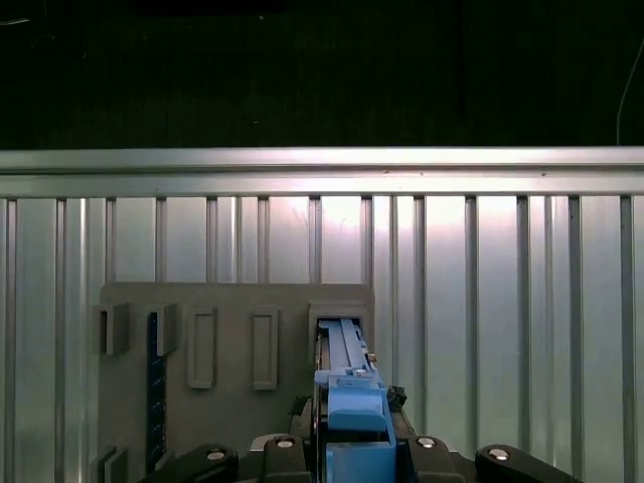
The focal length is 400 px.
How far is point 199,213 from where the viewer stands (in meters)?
0.30

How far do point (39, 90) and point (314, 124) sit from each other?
77.0 cm

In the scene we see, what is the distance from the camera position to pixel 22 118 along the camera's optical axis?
3.584 ft

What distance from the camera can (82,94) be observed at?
3.566ft

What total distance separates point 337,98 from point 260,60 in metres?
0.24

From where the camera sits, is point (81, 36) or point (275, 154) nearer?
point (275, 154)

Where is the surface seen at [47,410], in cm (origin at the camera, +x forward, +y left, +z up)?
(30.2, 21.1, -12.6)

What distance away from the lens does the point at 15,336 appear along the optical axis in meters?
0.30

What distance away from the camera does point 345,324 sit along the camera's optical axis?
0.787ft

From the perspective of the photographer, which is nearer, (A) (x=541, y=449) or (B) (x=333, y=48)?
(A) (x=541, y=449)

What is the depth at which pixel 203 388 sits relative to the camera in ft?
0.97

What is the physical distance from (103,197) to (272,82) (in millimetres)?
875

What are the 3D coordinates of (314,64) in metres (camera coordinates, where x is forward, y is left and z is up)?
(1.078, 0.021, 0.492)

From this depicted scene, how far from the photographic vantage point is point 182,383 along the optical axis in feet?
0.97

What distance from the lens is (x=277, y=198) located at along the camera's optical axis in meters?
0.30

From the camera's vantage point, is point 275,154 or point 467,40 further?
point 467,40

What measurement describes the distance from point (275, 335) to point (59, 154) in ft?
0.71

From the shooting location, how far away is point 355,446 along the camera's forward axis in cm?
11.7

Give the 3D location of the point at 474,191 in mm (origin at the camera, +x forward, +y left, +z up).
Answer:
(303, -116, 41)

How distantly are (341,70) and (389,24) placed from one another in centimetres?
18.5

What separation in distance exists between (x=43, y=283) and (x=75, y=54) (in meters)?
1.07
